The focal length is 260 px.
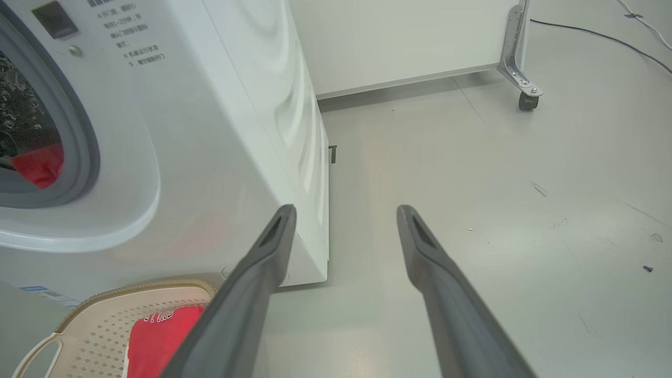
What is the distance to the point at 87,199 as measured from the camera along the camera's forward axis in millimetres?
303

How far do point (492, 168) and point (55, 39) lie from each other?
70.8 centimetres

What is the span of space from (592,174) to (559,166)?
60 millimetres

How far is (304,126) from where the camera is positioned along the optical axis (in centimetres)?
49.0

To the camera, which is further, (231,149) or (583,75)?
(583,75)

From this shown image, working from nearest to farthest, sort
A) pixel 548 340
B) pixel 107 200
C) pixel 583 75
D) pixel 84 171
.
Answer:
1. pixel 84 171
2. pixel 107 200
3. pixel 548 340
4. pixel 583 75

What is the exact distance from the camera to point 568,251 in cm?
43.0

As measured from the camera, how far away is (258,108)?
0.903 ft

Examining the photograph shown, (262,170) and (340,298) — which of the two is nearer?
(262,170)

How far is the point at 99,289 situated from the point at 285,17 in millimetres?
603

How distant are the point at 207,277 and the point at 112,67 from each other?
329 mm

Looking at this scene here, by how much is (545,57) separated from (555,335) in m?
0.952

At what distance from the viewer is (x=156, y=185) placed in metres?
0.271

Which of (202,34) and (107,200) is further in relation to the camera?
(107,200)

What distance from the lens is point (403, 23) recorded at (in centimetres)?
67.0

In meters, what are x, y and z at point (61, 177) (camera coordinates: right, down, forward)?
(-0.298, -0.031, 0.274)

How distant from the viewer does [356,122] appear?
0.828 m

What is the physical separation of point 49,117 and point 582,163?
2.877 ft

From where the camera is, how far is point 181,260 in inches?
14.82

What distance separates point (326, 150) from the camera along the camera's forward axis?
0.729 m

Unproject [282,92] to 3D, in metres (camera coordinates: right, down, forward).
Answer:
(-0.073, -0.169, 0.384)

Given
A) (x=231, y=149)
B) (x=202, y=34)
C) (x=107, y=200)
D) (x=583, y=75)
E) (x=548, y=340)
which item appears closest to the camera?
(x=202, y=34)

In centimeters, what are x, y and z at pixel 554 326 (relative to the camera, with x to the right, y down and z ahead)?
(33.4, 18.1, 36.7)
